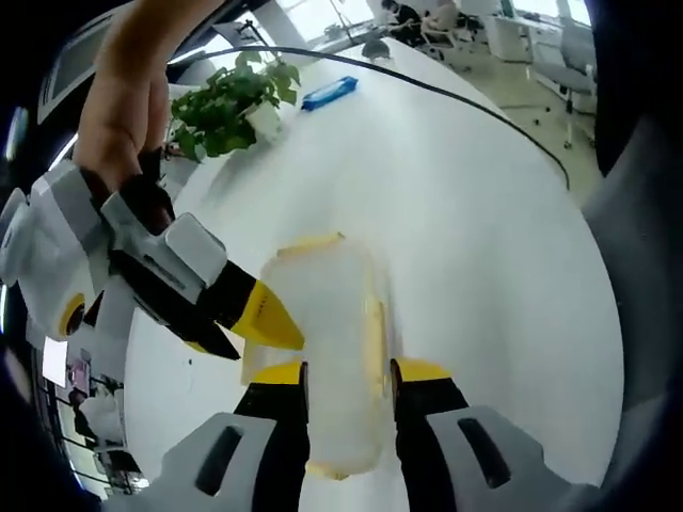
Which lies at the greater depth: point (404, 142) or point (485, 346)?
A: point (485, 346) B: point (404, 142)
B: point (404, 142)
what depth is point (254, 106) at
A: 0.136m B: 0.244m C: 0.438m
C: 0.438m
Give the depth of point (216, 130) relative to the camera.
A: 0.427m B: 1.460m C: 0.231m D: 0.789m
A: 0.427m
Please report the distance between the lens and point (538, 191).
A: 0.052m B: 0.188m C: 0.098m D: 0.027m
B: 0.188m
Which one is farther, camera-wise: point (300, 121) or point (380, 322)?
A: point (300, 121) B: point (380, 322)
A: point (300, 121)
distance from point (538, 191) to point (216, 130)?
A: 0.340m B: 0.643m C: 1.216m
B: 0.643m
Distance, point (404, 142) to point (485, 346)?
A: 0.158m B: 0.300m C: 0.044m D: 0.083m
B: 0.300m
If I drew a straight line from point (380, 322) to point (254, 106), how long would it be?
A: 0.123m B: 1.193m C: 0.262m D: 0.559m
D: 0.559m
